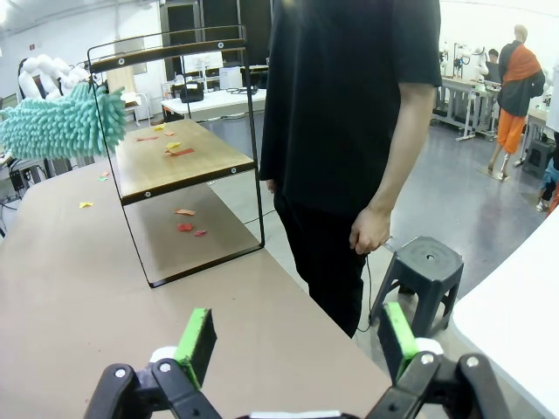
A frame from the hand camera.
how far away is the surface at <450, 282> from the camera in this shot
Report lengths in m. Leave out the unit.
1.08

Roughly how far is the surface at <450, 282> from the surface at <498, 170> in the actual scene? Report lengths in m. Leave out the unit.
2.53

does the surface at <129, 75> sit closer to the lens than the surface at <472, 101> does
Yes

Find the difference in distance from the camera, the surface at <461, 22> versus the surface at <182, 276>. Report lengths in m. Leave out the unit.
3.46

Figure out whether the surface at <498, 170> or the surface at <310, 385> is nearer the camera.
surface at <310, 385>

